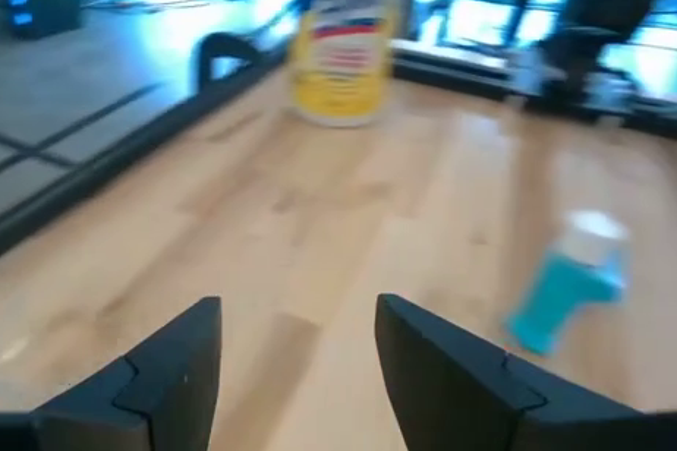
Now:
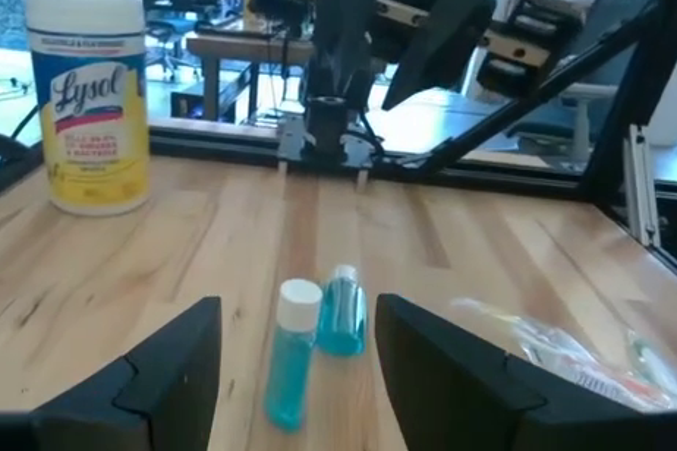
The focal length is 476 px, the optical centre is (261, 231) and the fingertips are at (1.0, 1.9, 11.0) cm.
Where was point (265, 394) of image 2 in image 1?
[518, 318]
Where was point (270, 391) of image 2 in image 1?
[523, 316]
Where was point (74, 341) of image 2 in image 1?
[327, 236]
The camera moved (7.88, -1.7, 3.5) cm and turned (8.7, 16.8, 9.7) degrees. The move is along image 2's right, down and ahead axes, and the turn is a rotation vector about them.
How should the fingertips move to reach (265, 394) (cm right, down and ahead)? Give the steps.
Same point in image 1: (518, 318)
Lens distortion: small
With the camera's turn undone = (518, 318) rotated by (-8.7, -16.8, -9.7) degrees = (379, 351)
Shift in x = 379 - 265 = 114 px
Pixels from centre = 379 - 261 = 118 px
Depth = (focal length * move right - pixels from centre * move ahead) / shift = (476 * 7.88 - 118 * 3.5) / 114 = (3750.88 - 413) / 114 = 3337.88 / 114 = 29.3 cm
Right of the camera = (x - centre x) * depth / focal length = (265 - 261) * 29.3 / 476 = 0.2 cm
Down from the camera = (y - centre y) * depth / focal length = (394 - 231) * 29.3 / 476 = 10.0 cm
From the fingertips = (right, down, depth) - fingertips = (0.2, 10.0, 29.3) - (1.0, 1.9, 11.0) = (-0.8, 8.1, 18.3) cm
Would the fingertips close on that exact spot? no
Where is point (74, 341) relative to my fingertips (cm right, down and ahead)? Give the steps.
Same point in image 1: (327, 236)
Lens distortion: small
With the camera's turn undone = (327, 236) rotated by (-8.7, -16.8, -9.7) degrees = (193, 310)
Shift in x = 193 - 74 = 119 px
Pixels from centre = 193 - 261 = -68 px
Depth = (focal length * move right - pixels from centre * move ahead) / shift = (476 * 7.88 - (-68) * 3.5) / 119 = (3750.88 - (-238)) / 119 = 3988.88 / 119 = 33.5 cm
Right of the camera ~ -13.3 cm
Down from the camera ~ 7.9 cm
From the fingertips = (right, down, depth) - fingertips = (-13.3, 7.9, 33.5) - (1.0, 1.9, 11.0) = (-14.3, 6.0, 22.5) cm
Would the fingertips close on that exact spot? no
